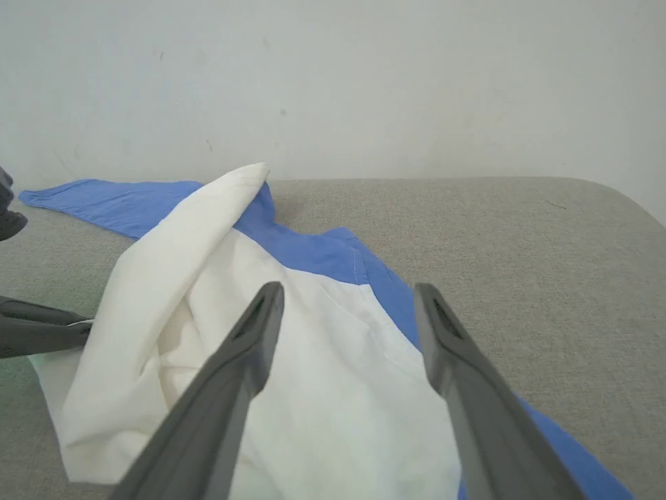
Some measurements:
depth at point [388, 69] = 456 millimeters
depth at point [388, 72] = 458 millimeters
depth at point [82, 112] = 530 millimeters
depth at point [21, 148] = 579 millimeters
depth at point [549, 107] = 471 millimeters
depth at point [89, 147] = 570 millimeters
